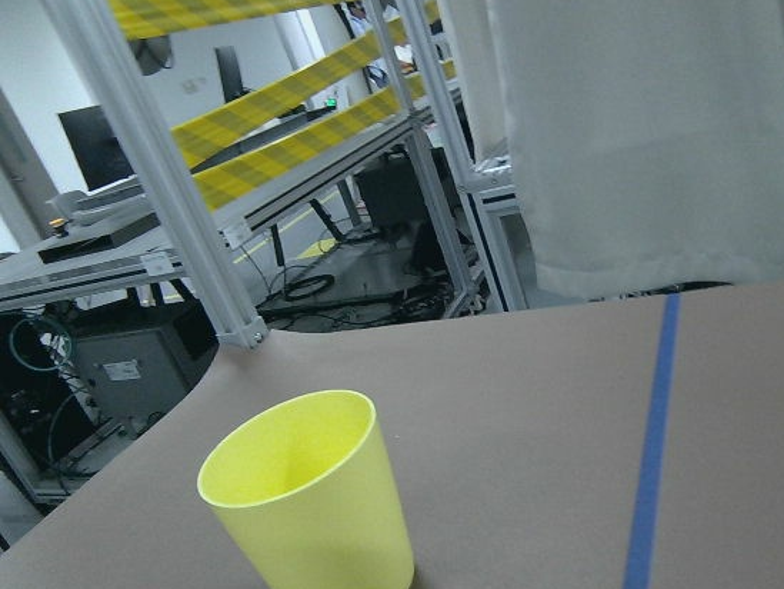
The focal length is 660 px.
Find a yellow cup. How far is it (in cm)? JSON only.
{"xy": [347, 532], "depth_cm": 27.3}
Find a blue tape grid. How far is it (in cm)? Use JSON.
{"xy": [636, 586], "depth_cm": 26.9}
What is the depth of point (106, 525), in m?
0.448
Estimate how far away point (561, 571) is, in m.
0.289
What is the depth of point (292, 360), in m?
0.618
